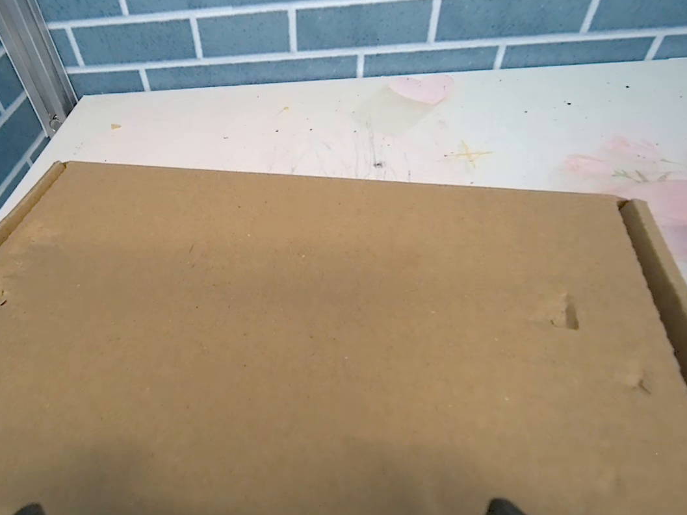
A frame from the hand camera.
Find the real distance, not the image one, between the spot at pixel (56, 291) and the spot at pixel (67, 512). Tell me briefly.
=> That's roughly 88 mm.
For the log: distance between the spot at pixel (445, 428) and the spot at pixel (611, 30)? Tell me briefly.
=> That's roughly 422 mm.
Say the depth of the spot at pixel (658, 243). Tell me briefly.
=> Estimated at 192 mm.
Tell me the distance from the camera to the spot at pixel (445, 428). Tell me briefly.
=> Estimated at 138 mm.
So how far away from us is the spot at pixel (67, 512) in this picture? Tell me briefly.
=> 112 mm, roughly.
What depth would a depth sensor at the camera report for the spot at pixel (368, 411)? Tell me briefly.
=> 139 mm or so.
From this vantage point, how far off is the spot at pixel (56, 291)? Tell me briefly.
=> The depth is 166 mm.
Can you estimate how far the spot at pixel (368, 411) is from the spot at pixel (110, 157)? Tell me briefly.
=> It's about 292 mm.
